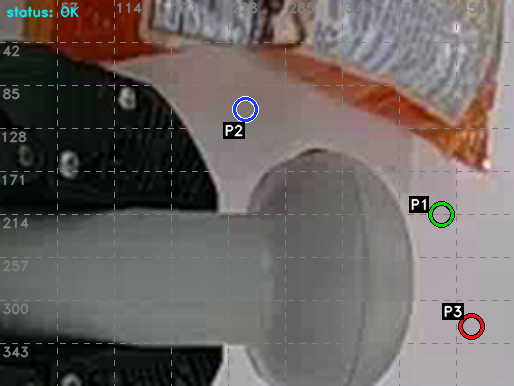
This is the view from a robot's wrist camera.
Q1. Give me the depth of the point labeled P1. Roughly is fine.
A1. about 404 mm

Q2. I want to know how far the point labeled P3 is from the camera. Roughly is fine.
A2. about 423 mm

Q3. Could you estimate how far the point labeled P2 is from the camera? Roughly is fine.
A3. about 319 mm

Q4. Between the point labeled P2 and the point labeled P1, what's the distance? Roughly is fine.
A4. about 142 mm

